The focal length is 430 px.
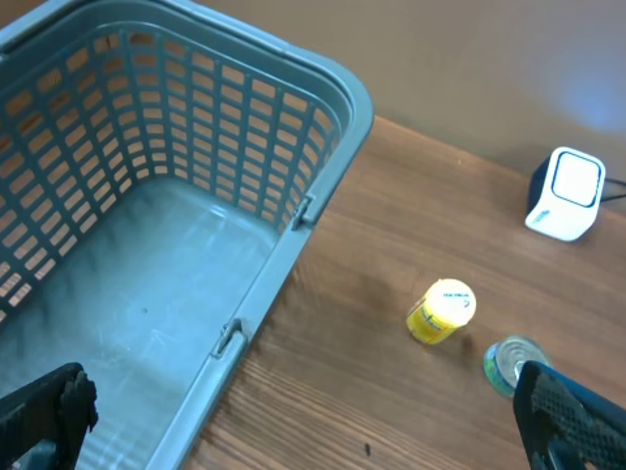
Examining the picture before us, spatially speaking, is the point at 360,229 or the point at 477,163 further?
the point at 477,163

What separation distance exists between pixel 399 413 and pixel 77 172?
1.511ft

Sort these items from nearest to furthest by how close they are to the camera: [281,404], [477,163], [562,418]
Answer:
[562,418], [281,404], [477,163]

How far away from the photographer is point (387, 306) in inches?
22.85

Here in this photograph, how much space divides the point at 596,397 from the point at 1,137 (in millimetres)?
439

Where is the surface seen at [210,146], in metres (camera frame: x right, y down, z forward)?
(-0.125, -0.108, 0.515)

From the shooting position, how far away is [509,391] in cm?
52.7

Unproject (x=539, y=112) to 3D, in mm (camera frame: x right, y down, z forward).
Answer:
(368, -199, 692)

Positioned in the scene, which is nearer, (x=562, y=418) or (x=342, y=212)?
(x=562, y=418)

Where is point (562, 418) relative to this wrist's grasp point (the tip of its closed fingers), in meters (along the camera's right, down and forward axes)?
(0.049, 0.000, -0.016)

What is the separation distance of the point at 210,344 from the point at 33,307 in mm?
200

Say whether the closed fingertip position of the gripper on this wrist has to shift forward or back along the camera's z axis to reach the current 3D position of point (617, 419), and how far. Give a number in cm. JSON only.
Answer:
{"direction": "back", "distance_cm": 2.7}

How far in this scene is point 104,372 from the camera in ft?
1.46

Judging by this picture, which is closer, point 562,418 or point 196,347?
point 562,418

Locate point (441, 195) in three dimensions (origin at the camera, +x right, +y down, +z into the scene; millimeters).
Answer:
(213, -66, 706)

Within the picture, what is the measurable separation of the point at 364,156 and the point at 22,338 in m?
0.55

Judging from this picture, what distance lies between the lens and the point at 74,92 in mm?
408

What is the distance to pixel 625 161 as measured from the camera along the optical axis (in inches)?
27.61

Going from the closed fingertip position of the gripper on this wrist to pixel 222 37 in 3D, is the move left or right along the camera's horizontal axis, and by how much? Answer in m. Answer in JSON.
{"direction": "left", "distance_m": 0.083}

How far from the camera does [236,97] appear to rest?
1.463ft

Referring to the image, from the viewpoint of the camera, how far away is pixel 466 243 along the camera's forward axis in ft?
2.17

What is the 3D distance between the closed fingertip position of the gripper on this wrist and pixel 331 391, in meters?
0.44

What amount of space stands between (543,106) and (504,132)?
7.5cm

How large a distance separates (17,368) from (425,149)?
67.4 cm

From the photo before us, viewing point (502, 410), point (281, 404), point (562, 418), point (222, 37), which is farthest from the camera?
point (502, 410)

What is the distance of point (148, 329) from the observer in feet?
1.57

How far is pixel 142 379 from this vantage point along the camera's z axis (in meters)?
0.45
